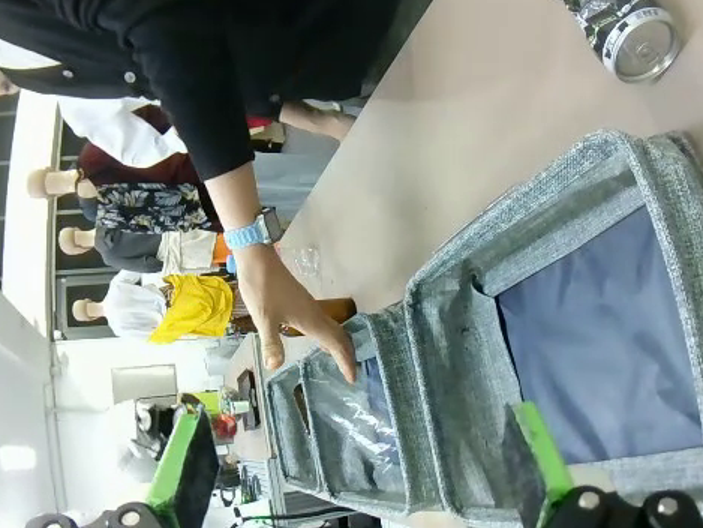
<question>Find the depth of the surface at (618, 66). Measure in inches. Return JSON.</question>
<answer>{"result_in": 11.5}</answer>
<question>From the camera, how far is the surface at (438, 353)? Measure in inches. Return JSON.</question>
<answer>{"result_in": 19.3}</answer>
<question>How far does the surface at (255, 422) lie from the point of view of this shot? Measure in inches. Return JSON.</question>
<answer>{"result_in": 102.2}</answer>
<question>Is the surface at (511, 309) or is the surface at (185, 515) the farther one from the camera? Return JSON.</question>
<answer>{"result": "surface at (511, 309)"}</answer>
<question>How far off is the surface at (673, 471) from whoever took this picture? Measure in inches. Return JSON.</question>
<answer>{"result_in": 11.5}</answer>
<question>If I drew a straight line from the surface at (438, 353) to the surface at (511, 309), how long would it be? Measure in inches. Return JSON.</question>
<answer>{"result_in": 3.1}</answer>
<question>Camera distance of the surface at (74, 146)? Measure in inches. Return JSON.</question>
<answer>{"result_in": 233.8}</answer>
